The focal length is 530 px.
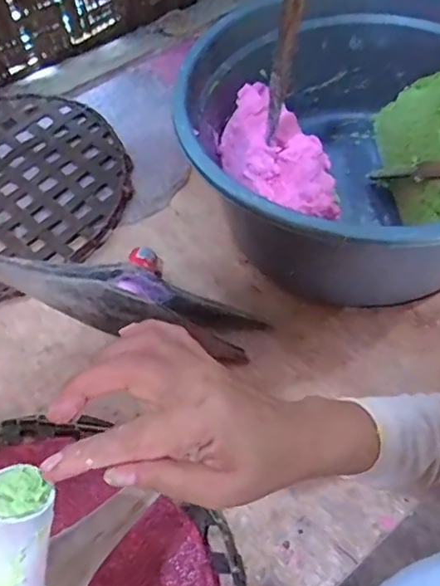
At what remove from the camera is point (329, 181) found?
0.666m

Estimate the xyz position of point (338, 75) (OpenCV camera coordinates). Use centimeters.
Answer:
(16.4, -29.7, 73.9)

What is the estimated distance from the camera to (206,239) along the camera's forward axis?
0.688m

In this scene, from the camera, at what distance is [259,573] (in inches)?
17.67

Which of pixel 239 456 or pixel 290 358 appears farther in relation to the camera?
pixel 290 358

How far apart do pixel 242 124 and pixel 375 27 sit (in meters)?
0.228

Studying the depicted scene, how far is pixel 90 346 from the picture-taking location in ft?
1.955

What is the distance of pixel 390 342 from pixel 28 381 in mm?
391

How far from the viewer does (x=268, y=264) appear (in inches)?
25.35

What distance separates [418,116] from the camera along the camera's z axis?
0.644m

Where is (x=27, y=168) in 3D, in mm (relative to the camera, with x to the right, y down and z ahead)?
(-263, -171, 769)

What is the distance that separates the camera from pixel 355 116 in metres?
0.774

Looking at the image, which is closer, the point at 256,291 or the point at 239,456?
the point at 239,456

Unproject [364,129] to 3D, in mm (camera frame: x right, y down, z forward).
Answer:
(208, -234, 766)

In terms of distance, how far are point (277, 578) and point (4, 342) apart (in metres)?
0.383

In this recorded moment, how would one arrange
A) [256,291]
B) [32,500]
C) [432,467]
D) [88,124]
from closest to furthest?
[32,500] → [432,467] → [256,291] → [88,124]

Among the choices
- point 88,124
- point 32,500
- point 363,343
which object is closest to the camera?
point 32,500

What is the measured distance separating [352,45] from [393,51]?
0.055 meters

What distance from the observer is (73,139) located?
2.606 feet

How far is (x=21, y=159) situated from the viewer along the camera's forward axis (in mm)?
781

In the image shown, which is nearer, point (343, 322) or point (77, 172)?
point (343, 322)

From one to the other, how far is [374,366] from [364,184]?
26.8 cm

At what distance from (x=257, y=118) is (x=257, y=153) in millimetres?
46
